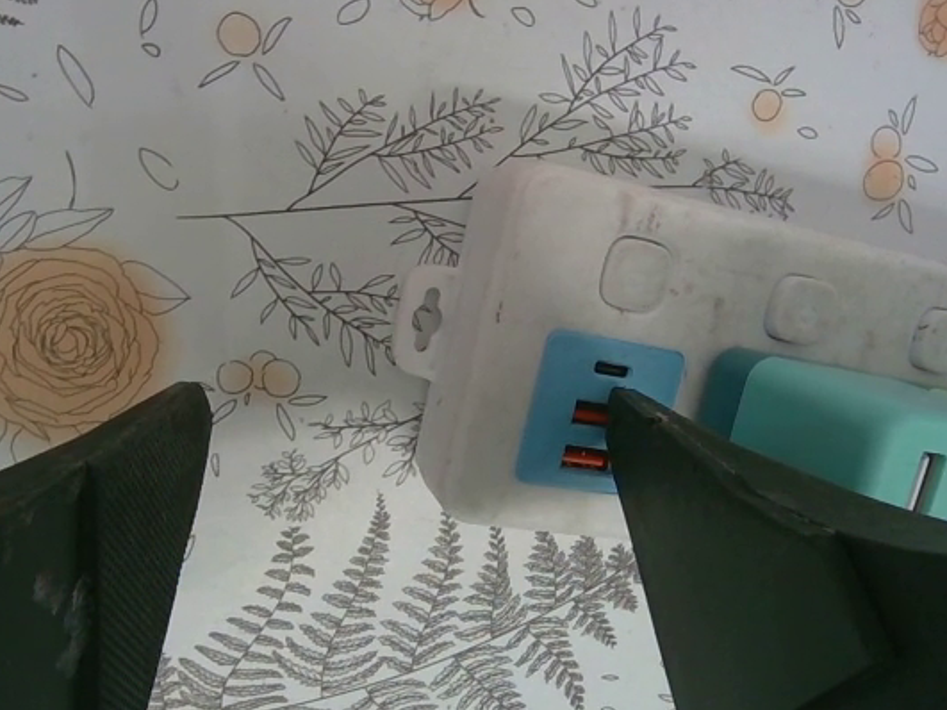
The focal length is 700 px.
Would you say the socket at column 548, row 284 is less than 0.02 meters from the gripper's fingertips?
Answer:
Nope.
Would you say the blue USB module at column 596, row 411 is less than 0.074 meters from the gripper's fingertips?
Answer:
Yep.
